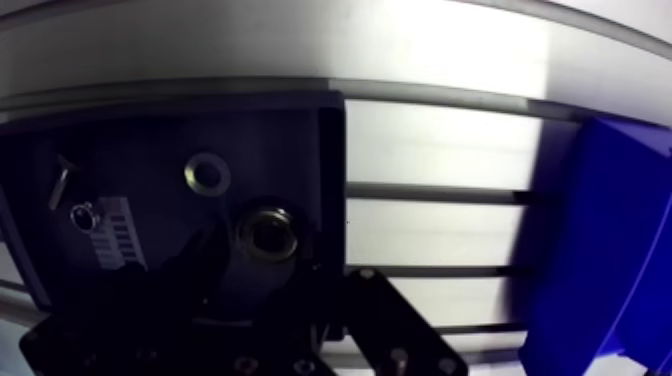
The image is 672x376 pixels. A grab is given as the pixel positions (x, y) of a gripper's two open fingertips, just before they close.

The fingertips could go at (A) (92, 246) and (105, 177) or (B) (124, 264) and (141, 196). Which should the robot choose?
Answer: A

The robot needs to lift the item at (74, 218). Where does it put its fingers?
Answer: [[66, 229], [123, 192]]

